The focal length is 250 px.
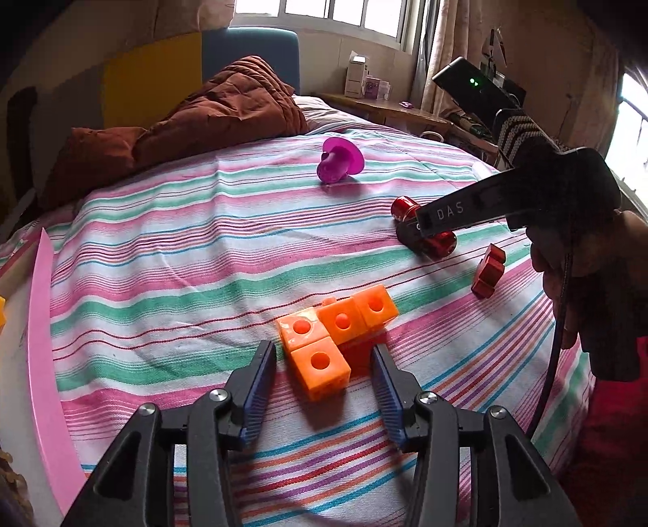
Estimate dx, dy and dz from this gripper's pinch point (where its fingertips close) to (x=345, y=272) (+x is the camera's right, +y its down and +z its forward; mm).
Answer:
(16, -42, 40)

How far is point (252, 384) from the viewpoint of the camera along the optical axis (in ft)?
0.28

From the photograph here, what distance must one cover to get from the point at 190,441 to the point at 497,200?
0.15m

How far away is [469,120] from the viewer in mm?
1198

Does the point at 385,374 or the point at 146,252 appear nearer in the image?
the point at 385,374

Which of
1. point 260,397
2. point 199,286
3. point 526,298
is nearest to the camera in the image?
point 260,397

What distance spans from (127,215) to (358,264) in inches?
9.30

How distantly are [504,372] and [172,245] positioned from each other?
0.26m

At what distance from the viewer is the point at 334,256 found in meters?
0.18

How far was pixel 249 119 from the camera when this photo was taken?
0.32m

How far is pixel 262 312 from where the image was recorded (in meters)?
0.14

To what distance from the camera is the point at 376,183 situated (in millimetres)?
285

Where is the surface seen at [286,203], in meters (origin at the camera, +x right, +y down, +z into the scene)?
(-0.033, -0.076, 0.227)

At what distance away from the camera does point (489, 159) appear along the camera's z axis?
1.50 metres

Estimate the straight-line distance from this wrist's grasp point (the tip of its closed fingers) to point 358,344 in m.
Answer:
0.02

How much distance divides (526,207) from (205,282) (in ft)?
0.60

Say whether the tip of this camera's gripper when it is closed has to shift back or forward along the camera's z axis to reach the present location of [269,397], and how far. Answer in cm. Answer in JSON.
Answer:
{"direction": "back", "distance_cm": 2.7}

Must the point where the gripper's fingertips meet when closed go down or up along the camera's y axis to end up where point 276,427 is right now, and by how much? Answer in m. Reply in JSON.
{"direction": "down", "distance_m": 0.028}

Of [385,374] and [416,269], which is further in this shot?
[416,269]

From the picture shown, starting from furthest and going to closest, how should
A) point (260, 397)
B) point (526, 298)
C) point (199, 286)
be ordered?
1. point (526, 298)
2. point (199, 286)
3. point (260, 397)

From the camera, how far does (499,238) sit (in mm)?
238

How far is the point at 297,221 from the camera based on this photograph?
0.682ft

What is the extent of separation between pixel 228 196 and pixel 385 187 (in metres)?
0.18

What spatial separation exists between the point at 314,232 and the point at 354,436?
0.497 feet

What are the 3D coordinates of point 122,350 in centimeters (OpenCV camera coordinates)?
(-11.2, 3.8, 10.3)

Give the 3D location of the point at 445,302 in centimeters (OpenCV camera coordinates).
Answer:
(8.7, 1.3, 16.0)

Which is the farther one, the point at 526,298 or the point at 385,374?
the point at 526,298
